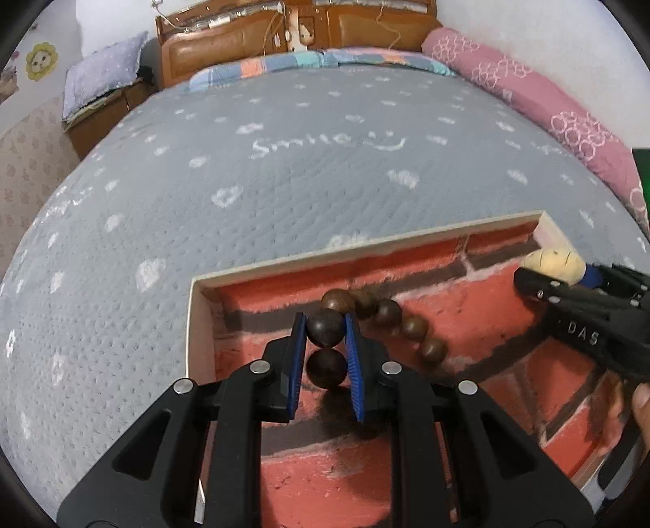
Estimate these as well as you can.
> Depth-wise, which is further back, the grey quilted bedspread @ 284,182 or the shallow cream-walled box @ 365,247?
grey quilted bedspread
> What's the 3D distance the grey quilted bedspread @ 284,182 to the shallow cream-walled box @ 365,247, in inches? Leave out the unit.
5.9
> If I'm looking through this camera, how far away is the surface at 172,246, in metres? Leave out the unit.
0.219
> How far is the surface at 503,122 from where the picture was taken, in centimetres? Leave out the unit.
46.1
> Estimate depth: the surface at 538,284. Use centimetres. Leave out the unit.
12.4
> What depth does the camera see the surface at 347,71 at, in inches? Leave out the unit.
30.4
